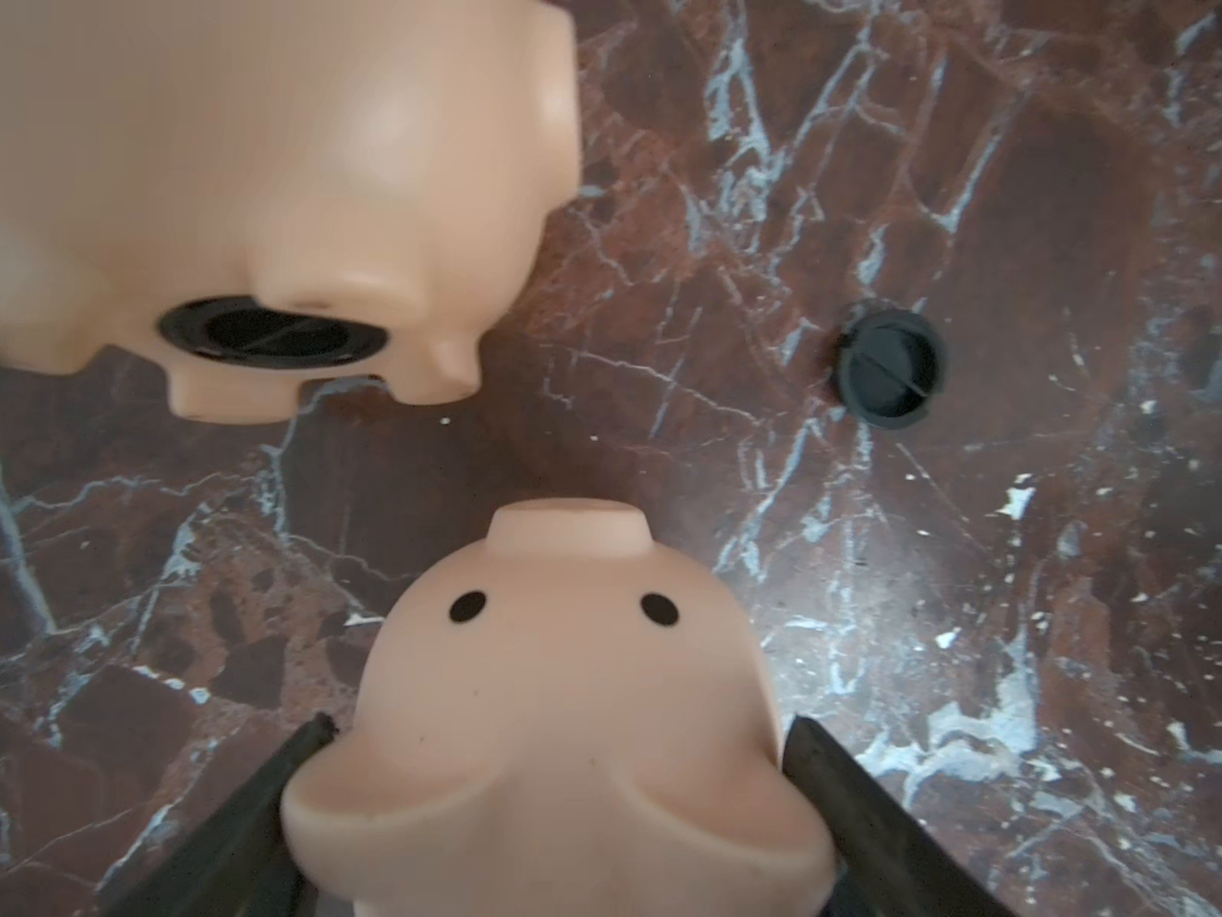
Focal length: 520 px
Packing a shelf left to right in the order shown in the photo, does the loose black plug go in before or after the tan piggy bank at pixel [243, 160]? After
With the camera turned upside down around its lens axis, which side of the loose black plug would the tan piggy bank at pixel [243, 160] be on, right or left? Right
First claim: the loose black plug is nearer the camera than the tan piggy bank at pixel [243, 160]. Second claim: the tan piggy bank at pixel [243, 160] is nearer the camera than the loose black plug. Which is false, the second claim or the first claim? The first claim
